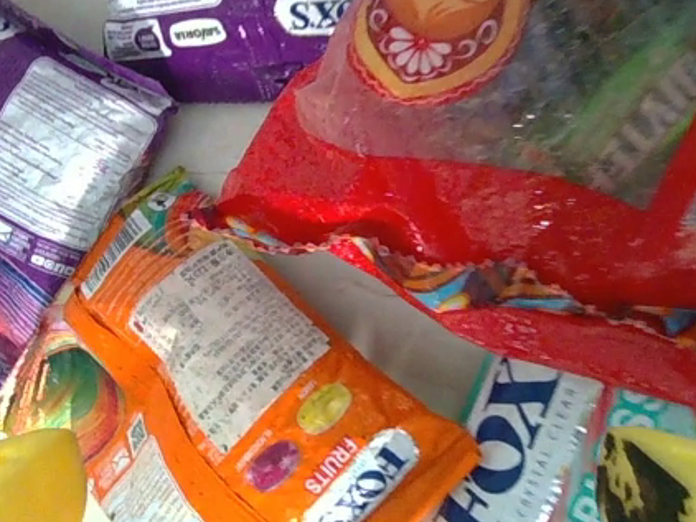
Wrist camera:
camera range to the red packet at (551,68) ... 133 millimeters
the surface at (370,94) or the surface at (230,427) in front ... the surface at (370,94)
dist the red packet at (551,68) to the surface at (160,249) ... 150 millimeters
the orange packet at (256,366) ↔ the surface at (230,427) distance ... 20 millimeters
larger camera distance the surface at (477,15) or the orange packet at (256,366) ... the orange packet at (256,366)
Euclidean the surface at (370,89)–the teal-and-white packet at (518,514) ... 124 millimeters
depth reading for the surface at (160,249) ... 230 millimeters
